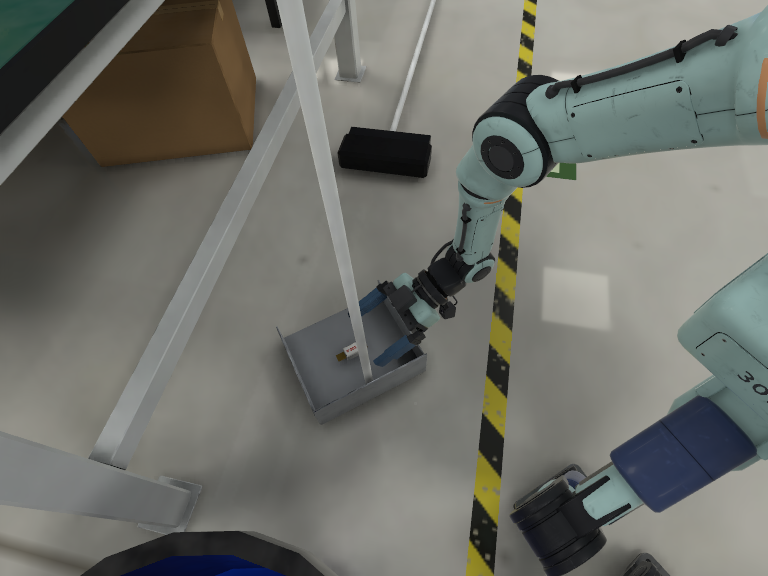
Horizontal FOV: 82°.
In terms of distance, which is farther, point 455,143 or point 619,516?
point 455,143

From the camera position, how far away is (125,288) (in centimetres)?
121.1

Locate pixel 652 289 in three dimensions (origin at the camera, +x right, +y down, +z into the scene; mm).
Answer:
(688, 4, 1140)

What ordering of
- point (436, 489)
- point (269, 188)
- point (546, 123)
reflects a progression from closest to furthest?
1. point (546, 123)
2. point (436, 489)
3. point (269, 188)

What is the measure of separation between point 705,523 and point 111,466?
1075 mm

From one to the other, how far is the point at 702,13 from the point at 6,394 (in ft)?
8.74

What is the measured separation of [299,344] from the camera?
3.601ft

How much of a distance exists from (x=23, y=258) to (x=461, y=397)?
1.29m

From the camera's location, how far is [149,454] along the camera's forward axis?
3.213 ft

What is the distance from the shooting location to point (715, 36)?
28.9cm

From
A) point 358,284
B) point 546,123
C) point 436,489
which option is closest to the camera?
point 546,123

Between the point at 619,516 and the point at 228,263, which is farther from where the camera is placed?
the point at 228,263

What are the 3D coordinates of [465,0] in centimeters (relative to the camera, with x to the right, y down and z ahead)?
(35.0, -123.5, 191.2)

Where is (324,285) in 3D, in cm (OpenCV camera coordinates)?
(-15.9, -0.7, 118.9)

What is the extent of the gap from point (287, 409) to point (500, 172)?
2.488ft

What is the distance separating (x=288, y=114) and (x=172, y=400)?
75.6cm

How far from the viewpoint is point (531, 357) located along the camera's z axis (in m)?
1.06

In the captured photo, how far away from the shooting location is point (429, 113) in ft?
5.04

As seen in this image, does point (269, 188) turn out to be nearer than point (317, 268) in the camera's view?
No

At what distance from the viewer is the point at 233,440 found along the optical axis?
3.239 ft

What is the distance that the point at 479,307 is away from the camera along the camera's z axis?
113.4cm

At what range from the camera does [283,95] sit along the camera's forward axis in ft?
3.79

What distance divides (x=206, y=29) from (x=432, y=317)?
1.04 meters
